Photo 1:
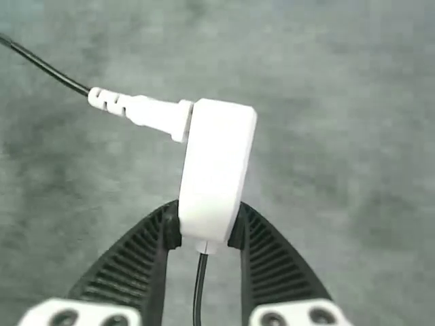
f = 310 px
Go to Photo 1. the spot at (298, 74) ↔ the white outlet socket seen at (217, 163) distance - 0.106 metres
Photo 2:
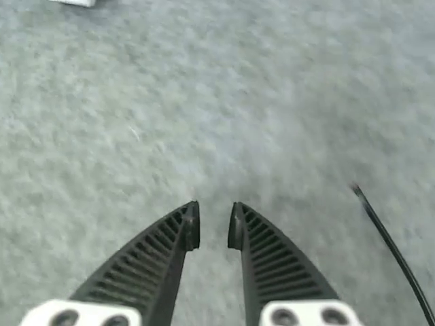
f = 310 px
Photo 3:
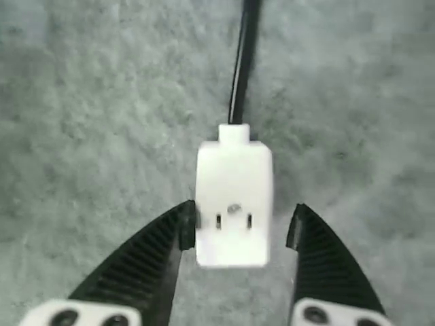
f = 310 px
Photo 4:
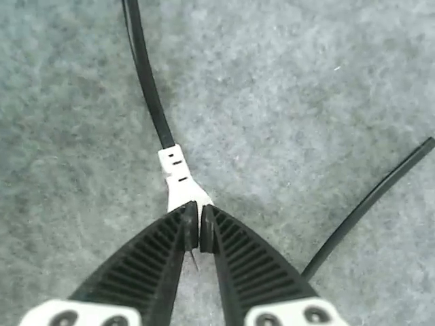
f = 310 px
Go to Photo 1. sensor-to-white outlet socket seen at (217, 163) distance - 0.115 metres
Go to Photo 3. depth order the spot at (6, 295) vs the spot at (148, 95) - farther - the spot at (6, 295)
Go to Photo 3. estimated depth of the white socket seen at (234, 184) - 0.116 metres
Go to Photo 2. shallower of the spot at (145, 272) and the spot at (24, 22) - the spot at (145, 272)
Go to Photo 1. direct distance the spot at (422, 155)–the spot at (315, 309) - 0.163 metres
